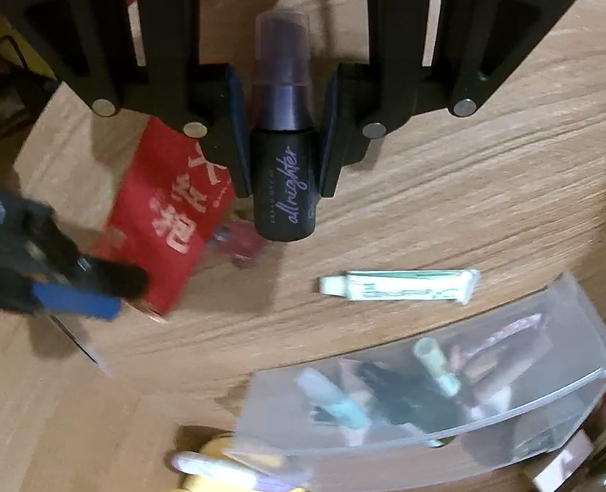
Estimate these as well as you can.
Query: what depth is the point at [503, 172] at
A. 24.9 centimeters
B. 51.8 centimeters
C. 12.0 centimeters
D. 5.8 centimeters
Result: C
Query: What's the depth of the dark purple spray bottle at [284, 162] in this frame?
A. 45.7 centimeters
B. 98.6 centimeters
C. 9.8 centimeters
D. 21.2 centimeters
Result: C
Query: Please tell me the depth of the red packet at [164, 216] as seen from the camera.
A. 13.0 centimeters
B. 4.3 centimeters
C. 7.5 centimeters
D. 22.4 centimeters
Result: A
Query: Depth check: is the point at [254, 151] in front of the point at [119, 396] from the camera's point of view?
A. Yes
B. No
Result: A
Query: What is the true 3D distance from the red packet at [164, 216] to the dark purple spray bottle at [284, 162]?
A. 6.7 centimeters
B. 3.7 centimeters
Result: A
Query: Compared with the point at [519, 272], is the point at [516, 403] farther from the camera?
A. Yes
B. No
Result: B
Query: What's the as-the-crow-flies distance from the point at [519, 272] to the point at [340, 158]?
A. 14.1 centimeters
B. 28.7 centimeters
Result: A
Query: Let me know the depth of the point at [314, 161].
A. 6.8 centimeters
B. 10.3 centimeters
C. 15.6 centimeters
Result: B
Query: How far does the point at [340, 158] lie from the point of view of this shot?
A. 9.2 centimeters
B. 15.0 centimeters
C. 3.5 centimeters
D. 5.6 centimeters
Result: A
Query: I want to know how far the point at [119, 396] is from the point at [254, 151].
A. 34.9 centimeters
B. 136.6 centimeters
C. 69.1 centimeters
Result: A
